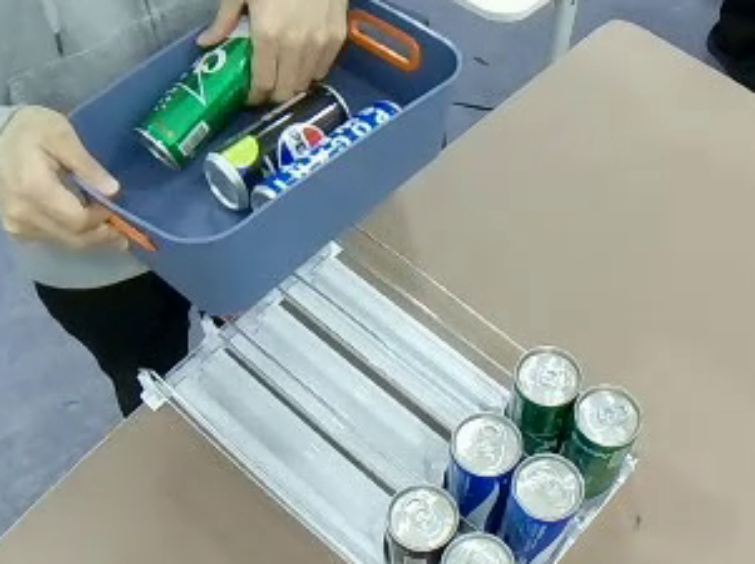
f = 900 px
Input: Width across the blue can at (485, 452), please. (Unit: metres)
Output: about 0.04 m
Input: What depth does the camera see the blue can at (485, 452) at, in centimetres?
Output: about 64 cm
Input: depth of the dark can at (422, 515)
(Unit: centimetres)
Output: about 63 cm
